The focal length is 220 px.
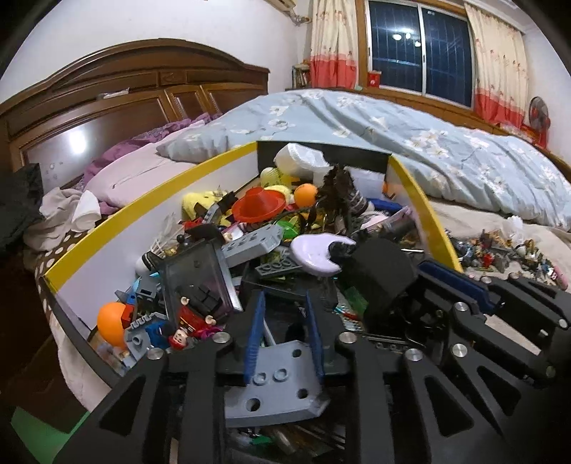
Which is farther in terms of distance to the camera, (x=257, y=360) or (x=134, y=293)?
(x=134, y=293)

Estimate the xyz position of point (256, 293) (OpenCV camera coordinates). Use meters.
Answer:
(-0.015, 0.028, 0.115)

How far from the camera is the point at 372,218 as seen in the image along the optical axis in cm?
25.1

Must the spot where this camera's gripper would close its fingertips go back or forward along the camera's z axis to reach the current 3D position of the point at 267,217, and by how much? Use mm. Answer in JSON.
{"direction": "forward", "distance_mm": 118}

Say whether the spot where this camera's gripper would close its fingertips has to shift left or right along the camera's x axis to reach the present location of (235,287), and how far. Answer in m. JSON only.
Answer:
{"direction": "left", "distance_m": 0.032}

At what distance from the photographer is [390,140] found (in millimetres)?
504

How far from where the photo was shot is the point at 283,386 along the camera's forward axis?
0.262ft

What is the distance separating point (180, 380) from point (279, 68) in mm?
2473

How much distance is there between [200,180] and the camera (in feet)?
1.077

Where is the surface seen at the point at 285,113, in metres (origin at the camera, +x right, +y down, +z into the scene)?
(0.001, -0.447, 0.686)

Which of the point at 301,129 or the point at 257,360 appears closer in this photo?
the point at 257,360

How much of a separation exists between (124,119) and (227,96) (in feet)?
2.393

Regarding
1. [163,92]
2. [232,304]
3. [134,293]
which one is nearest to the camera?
[232,304]

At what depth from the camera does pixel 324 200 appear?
265mm

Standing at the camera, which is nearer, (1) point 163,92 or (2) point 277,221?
(2) point 277,221

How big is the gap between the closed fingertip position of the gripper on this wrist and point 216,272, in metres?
0.045

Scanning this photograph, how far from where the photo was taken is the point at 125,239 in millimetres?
207

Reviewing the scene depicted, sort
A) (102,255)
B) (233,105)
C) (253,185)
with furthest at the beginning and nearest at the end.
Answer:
(233,105) > (253,185) > (102,255)

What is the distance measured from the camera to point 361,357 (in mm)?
64

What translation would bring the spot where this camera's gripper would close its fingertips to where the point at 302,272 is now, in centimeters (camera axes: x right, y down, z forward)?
(1.2, -1.2, 1.8)

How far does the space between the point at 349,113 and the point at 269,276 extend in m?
0.675

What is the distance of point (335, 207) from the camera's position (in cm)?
26.3

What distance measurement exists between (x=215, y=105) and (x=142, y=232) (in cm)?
111.7

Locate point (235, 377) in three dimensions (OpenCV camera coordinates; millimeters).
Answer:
(-17, 47, 63)

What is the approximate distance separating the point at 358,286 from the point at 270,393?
84 millimetres

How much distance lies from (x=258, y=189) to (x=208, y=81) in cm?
124.5

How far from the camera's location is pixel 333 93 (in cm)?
71.4
